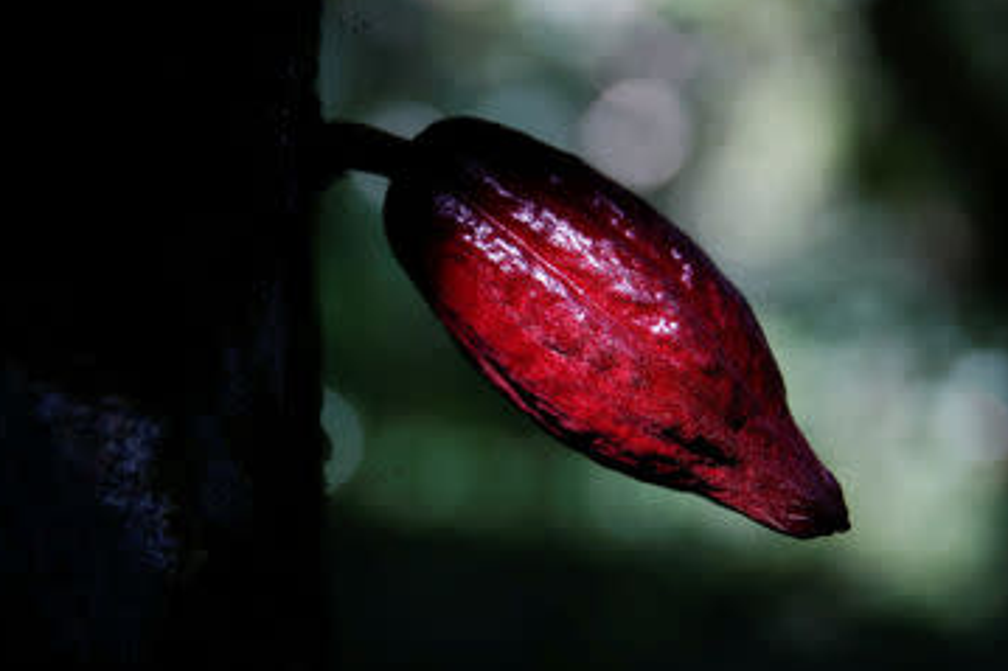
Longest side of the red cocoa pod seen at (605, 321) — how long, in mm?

I'd say 163 millimetres.

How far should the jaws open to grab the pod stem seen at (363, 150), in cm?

My estimate is 1.2 centimetres.

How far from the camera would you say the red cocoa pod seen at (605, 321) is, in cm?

Close to 45.3 centimetres.

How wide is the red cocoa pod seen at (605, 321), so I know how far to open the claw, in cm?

Roughly 6.7 centimetres.

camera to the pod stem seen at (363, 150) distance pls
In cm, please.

44.0 centimetres.

